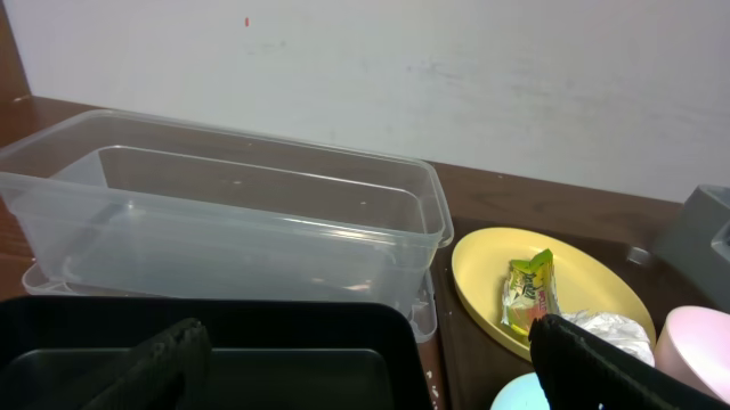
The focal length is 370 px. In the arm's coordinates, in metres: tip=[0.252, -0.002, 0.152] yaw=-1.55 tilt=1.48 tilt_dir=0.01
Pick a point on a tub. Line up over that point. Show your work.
Tub: pixel (228, 216)
Where the gripper would land: below the image
Gap right in the image ≈ -0.080 m
Gap up in the image ≈ 0.138 m
Image right, in the arm's axes = (cos(yaw), sin(yaw)) = (cos(-1.55), sin(-1.55)) = (0.021, -1.000)
Image up, in the arm's axes = (-sin(yaw), cos(yaw)) = (1.000, 0.021)
Move = gap right · image right + gap up · image up = -0.080 · (0.021, -1.000) + 0.138 · (1.000, 0.021) = (0.136, 0.083) m
Goal = tip + move = (0.252, -0.002) + (0.136, 0.083) = (0.388, 0.081) m
Distance to move = √(0.136² + 0.083²) = 0.159 m
Lined up already (within 0.02 m)? 0.159 ≥ 0.02, so no
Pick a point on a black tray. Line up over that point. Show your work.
Black tray: pixel (285, 353)
Where the gripper would land: below the image
Gap right in the image ≈ -0.031 m
Gap up in the image ≈ 0.110 m
Image right, in the arm's axes = (cos(yaw), sin(yaw)) = (cos(-1.55), sin(-1.55)) = (0.021, -1.000)
Image up, in the arm's axes = (-sin(yaw), cos(yaw)) = (1.000, 0.021)
Move = gap right · image right + gap up · image up = -0.031 · (0.021, -1.000) + 0.110 · (1.000, 0.021) = (0.109, 0.033) m
Goal = tip + move = (0.252, -0.002) + (0.109, 0.033) = (0.361, 0.031) m
Distance to move = √(0.109² + 0.033²) = 0.114 m
Lined up already (within 0.02 m)? 0.114 ≥ 0.02, so no
